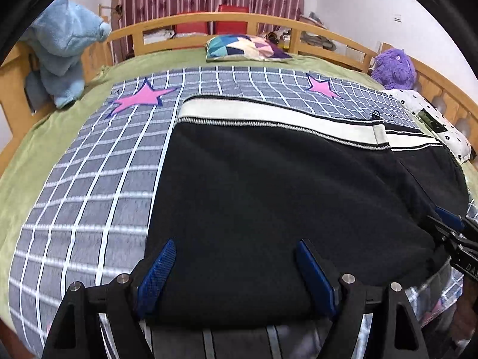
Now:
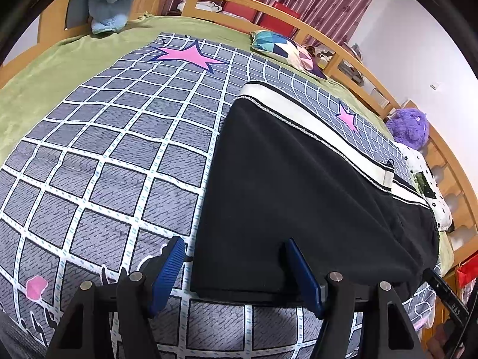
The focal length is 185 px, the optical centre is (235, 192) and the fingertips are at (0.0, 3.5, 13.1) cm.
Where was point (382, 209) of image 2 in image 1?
[381, 173]
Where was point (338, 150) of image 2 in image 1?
[303, 127]
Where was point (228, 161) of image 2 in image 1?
[169, 194]
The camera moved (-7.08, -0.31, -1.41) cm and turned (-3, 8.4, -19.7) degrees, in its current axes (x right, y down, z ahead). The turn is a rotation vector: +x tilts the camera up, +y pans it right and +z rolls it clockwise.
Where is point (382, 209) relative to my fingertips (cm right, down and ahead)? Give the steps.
Same point in image 1: (381, 173)
Lens distortion: too large to triangulate
Depth by eye ≈ 20.9 cm
Right of the camera ≈ 21.8 cm
Down from the camera ≈ 2.6 cm
Offset = (right, down, depth) - fingertips = (21.8, 2.6, 20.9) - (0.0, 3.5, 13.1) = (21.8, -0.9, 7.8) cm
Between the fingers? no
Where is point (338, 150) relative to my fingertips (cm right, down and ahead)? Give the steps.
Same point in image 1: (303, 127)
Lens distortion: too large to triangulate
Depth by eye ≈ 22.5 cm
Right of the camera ≈ 14.4 cm
Down from the camera ≈ -5.9 cm
Offset = (right, down, depth) - fingertips = (14.4, -5.9, 22.5) - (0.0, 3.5, 13.1) = (14.4, -9.4, 9.4) cm
Between the fingers? no
